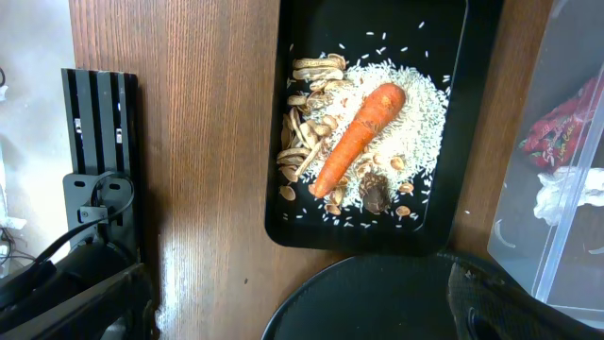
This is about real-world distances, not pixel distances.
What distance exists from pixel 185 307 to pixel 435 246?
0.995 ft

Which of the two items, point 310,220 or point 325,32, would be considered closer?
point 325,32

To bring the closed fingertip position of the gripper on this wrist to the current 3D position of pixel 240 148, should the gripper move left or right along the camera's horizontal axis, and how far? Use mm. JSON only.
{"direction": "left", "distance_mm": 66}

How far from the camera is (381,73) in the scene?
0.309 m

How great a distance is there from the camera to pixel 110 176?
0.995ft

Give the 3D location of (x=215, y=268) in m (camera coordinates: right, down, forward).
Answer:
(-0.104, 0.115, 0.361)

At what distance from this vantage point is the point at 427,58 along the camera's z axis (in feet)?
1.007

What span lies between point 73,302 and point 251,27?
28.7cm

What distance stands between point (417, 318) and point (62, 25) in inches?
19.87

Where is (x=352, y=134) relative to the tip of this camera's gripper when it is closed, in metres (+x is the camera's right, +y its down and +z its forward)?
(0.048, -0.069, 0.200)

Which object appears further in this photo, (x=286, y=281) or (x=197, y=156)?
(x=286, y=281)

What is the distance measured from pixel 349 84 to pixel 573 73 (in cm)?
22.3

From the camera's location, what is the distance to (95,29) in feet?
0.975

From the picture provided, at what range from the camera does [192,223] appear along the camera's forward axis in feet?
1.137

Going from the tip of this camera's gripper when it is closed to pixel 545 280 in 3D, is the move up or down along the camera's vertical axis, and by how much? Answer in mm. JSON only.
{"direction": "down", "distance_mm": 62}

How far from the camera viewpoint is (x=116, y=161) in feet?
1.009

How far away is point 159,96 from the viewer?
12.31 inches

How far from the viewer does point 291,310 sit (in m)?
0.369

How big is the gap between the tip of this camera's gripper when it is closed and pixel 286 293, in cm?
29.8

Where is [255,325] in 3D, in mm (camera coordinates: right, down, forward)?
(-60, 192, 380)

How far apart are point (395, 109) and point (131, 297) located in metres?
0.268

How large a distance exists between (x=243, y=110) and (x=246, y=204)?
102 millimetres

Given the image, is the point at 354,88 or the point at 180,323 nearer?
the point at 354,88

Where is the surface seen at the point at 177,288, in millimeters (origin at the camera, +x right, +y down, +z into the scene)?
(-151, 141, 366)

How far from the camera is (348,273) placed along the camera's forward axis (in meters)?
0.357
